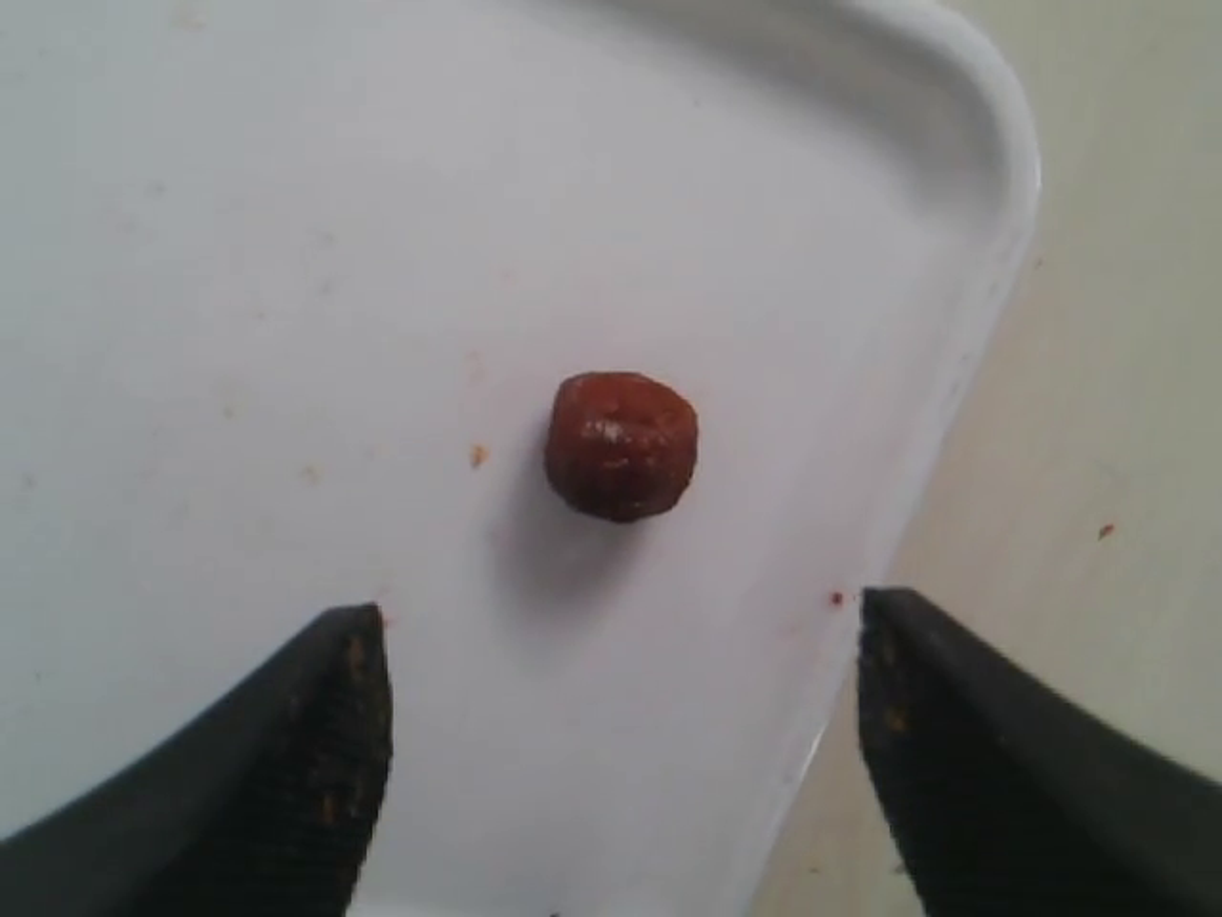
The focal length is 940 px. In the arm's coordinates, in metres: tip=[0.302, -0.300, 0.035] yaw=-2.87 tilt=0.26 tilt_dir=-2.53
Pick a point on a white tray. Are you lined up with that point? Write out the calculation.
White tray: pixel (228, 230)
Where the gripper would land: (555, 536)
Gap right in the image ≈ -0.047 m
Gap up in the image ≈ 0.051 m
Image right, in the arm's axes = (cos(yaw), sin(yaw)) = (cos(-2.87), sin(-2.87)) = (-0.963, -0.268)
Image up, in the arm's axes = (-sin(yaw), cos(yaw)) = (0.268, -0.963)
Move = gap right · image right + gap up · image up = -0.047 · (-0.963, -0.268) + 0.051 · (0.268, -0.963) = (0.059, -0.037) m
Target = tip + move = (0.302, -0.300) + (0.059, -0.037) = (0.361, -0.337) m
Length of the move = √(0.059² + (-0.037)²) = 0.070 m
Lined up (within 0.02 m)? 0.070 ≥ 0.02, so no
